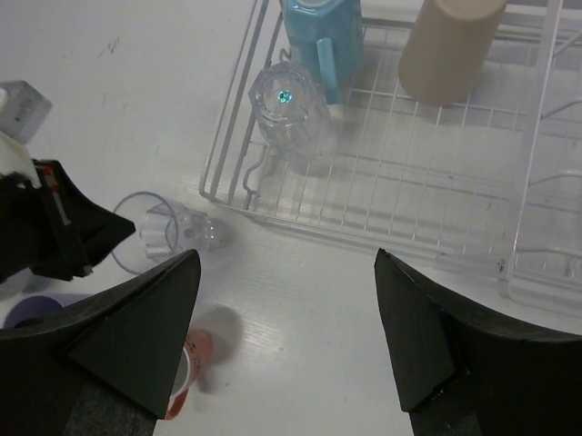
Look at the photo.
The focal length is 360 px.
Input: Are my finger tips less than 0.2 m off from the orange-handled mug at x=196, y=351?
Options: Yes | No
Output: No
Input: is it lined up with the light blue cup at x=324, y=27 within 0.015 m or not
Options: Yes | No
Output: No
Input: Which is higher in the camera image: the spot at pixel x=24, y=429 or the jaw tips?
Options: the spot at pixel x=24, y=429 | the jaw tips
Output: the jaw tips
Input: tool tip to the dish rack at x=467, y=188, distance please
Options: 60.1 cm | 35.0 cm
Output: 35.0 cm
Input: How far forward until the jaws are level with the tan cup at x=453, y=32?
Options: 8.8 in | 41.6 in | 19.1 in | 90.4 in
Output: 8.8 in
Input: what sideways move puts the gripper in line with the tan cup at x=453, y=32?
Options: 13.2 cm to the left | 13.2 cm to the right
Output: 13.2 cm to the right
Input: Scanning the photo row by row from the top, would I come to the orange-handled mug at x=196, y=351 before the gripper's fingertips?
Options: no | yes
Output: no
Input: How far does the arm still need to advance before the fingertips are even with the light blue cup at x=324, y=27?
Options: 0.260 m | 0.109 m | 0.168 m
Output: 0.260 m
